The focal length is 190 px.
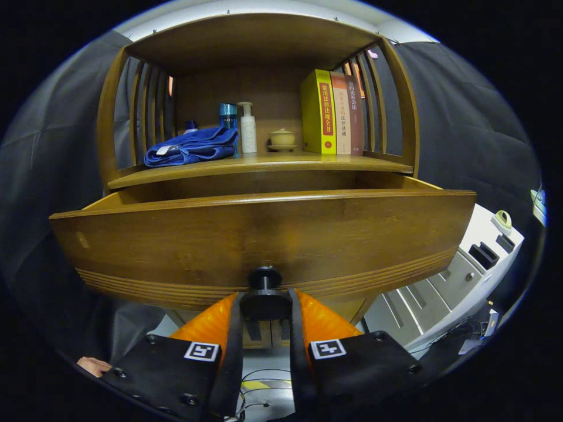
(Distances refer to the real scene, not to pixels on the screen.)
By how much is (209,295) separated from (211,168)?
0.205 metres

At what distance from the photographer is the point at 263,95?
1.831ft

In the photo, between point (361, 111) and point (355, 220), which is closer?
point (355, 220)

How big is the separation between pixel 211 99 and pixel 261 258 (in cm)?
67.3

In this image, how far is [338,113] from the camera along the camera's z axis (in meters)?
0.442

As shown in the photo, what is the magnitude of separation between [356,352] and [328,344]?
0.014m

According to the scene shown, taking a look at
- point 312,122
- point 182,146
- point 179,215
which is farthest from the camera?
point 312,122

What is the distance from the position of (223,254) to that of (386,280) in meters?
0.172

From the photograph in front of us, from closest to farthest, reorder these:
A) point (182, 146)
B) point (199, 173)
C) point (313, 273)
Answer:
point (313, 273) → point (199, 173) → point (182, 146)

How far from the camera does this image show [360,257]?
0.532 ft

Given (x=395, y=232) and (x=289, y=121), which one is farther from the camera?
(x=289, y=121)

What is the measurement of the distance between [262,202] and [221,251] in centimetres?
5.6

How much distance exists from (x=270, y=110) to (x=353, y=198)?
0.600 metres

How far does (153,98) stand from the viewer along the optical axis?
36.3 cm

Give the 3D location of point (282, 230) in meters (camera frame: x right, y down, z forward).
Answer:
(0.001, 0.016, 0.142)

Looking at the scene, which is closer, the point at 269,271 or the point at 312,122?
the point at 269,271

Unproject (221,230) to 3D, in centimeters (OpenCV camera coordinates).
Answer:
(-4.4, 1.6, 13.6)

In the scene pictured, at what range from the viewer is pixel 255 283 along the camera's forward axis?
149 millimetres

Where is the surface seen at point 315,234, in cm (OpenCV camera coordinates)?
(2.7, 2.1, 14.7)

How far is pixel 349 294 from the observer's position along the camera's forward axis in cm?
17.3

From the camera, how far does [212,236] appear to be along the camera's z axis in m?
0.137

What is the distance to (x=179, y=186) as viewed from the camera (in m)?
0.428

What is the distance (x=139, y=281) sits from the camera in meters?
0.147
